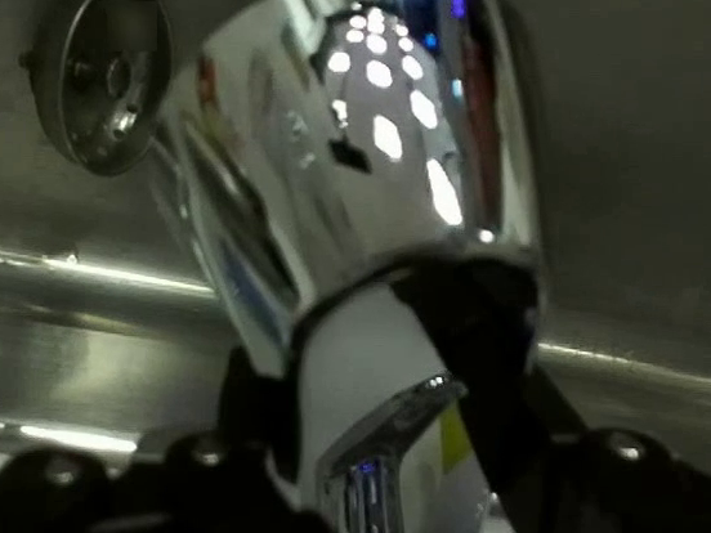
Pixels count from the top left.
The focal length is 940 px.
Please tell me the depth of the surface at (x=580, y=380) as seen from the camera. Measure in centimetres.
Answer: ~51.4 centimetres
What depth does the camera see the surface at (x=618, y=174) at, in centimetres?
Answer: ~50.8 centimetres
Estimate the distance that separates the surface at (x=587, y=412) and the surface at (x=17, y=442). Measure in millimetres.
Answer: ~294 millimetres
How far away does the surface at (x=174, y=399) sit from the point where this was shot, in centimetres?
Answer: ~39.6 centimetres
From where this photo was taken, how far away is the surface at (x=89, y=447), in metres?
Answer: ~0.346 metres
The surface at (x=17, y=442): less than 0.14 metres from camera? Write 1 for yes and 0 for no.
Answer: 0
